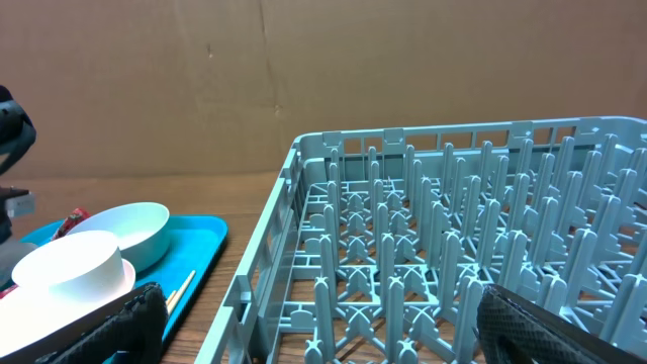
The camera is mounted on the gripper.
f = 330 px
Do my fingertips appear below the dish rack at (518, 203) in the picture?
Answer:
yes
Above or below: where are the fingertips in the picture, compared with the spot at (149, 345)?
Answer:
above
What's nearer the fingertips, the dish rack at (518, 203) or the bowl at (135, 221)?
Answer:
the dish rack
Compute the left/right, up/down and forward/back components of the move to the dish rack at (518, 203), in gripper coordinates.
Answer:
right by 21.6 cm; down by 10.1 cm; forward by 24.6 cm
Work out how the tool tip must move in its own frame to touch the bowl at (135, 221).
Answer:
left by 26.0 cm; down by 17.1 cm; forward by 31.6 cm
